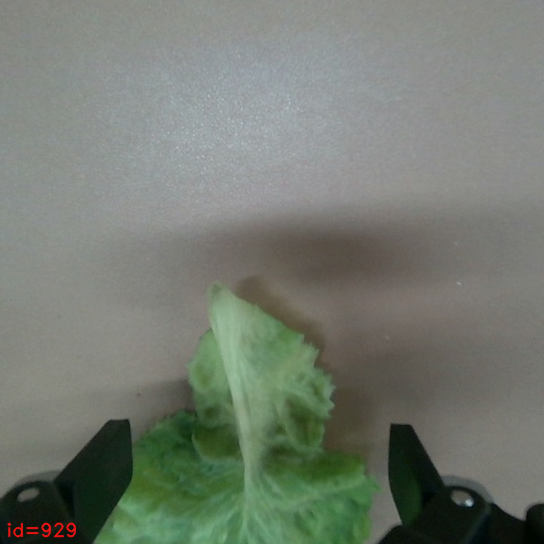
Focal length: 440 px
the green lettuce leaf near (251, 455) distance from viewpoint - 0.18 metres
